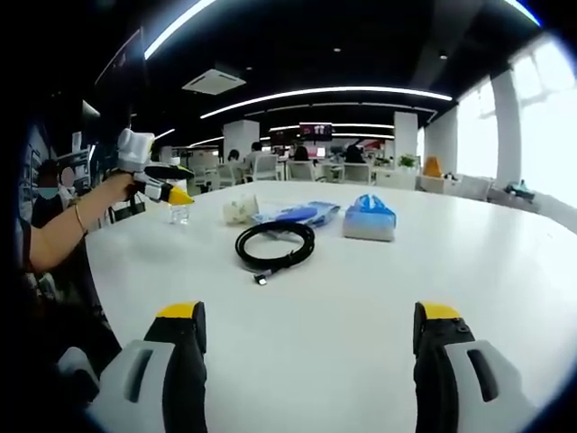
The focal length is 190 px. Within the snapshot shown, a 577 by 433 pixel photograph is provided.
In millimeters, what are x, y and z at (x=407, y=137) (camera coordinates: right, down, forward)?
(2648, -2161, 4126)

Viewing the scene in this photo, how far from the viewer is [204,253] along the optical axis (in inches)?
11.96

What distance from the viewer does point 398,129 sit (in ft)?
13.517

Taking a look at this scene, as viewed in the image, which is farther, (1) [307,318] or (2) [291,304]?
(2) [291,304]

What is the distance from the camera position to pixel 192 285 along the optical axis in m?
0.213

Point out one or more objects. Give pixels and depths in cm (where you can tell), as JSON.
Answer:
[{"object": "cable", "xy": [275, 244]}, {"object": "tissue pack", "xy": [369, 220], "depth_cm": 34.6}, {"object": "packet", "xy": [297, 214], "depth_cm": 44.3}, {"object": "white table", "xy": [469, 271]}, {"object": "cup", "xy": [241, 209], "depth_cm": 42.8}]

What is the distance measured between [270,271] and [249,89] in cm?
415.5

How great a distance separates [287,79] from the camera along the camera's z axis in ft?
9.727

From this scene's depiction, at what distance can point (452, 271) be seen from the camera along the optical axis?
0.232 m

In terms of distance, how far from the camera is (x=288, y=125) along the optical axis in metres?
4.765

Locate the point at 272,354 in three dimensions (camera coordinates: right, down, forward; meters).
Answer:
(-0.027, 0.113, 0.130)

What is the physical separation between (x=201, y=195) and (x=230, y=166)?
6.949 feet

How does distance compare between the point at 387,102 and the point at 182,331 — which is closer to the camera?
the point at 182,331

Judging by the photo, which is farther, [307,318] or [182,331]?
[307,318]

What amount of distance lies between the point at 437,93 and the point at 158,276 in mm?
4862

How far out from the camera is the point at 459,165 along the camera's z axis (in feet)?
9.635

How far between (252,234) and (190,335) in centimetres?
28.3

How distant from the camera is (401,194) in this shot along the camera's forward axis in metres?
0.876
